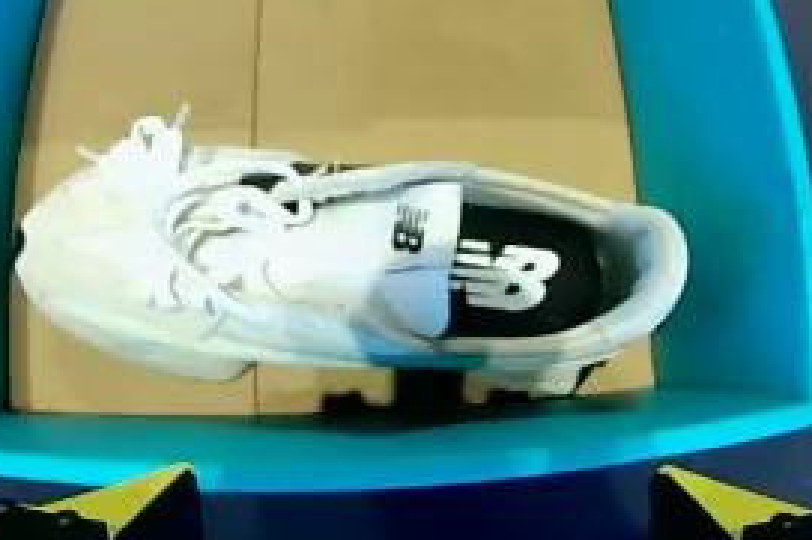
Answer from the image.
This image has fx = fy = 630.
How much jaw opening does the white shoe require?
74 mm
